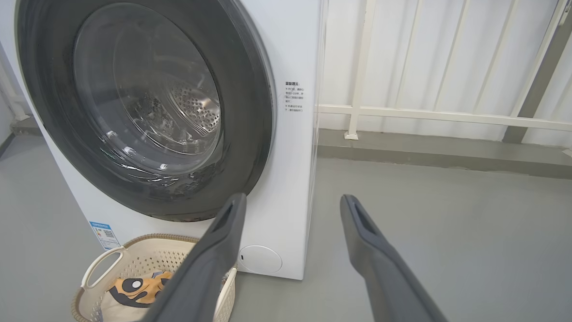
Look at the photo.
range to the white railing at (436, 114)	116.3 cm.
measured depth of pixel (405, 231)	78.9 cm.
distance camera to pixel (356, 126)	126.3 cm.
pixel (71, 146) depth (from camera)	45.3 cm.
pixel (466, 169) distance from viewpoint	115.9 cm.
measured depth of pixel (81, 2)	34.4 cm.
pixel (84, 137) depth (from camera)	45.2 cm.
